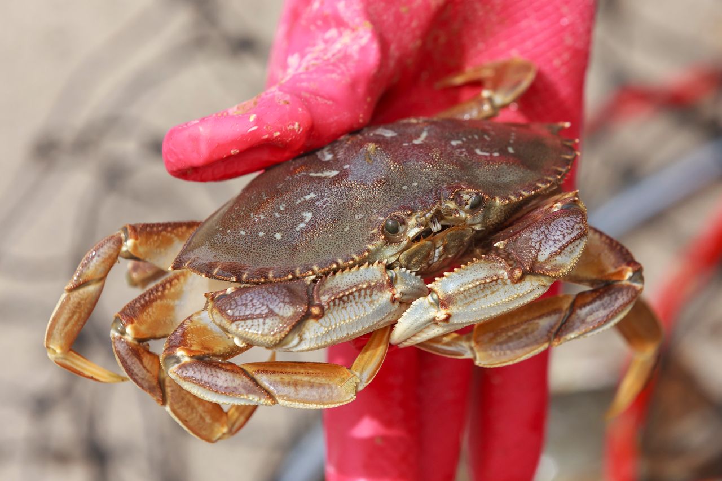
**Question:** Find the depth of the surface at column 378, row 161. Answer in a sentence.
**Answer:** In this image, the depth of the surface at column 378, row 161 is roughly 0.331 metres.

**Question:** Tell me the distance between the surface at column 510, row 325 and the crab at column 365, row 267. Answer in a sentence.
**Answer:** The distance of the surface at column 510, row 325 from the crab at column 365, row 267 is about 0.055 metres.

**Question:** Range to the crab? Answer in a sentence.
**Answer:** The camera sees the crab at a depth of 0.310 metres.

